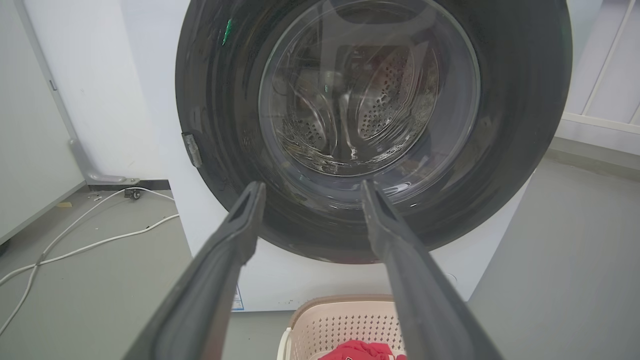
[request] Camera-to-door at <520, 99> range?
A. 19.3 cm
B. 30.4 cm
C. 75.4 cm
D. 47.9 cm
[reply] B
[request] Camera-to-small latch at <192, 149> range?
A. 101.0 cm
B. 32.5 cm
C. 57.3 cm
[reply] B
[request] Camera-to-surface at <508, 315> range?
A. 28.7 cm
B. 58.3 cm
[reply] B
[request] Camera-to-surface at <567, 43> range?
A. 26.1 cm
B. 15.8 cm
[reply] A
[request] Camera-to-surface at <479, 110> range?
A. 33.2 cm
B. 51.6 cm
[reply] A
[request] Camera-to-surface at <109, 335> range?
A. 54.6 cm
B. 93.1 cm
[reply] A
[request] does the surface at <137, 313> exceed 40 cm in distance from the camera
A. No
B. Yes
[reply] B
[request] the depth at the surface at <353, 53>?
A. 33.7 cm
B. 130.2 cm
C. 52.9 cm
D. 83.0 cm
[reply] A
